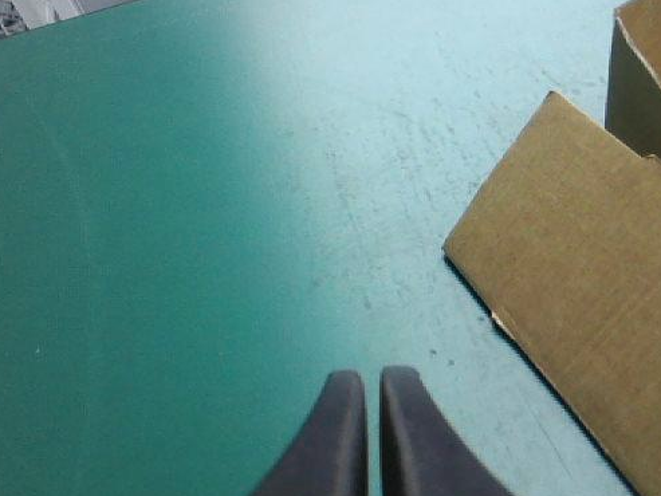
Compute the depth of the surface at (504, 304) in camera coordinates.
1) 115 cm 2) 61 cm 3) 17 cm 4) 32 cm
4) 32 cm

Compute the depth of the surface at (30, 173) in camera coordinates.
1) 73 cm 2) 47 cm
2) 47 cm

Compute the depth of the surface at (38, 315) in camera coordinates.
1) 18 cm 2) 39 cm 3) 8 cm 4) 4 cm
2) 39 cm

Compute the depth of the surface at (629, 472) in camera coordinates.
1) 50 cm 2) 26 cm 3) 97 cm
2) 26 cm

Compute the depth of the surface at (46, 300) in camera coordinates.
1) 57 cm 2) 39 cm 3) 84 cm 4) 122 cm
2) 39 cm

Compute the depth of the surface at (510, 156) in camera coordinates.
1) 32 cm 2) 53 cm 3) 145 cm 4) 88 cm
1) 32 cm

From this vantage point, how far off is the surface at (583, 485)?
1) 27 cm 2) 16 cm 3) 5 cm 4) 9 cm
1) 27 cm

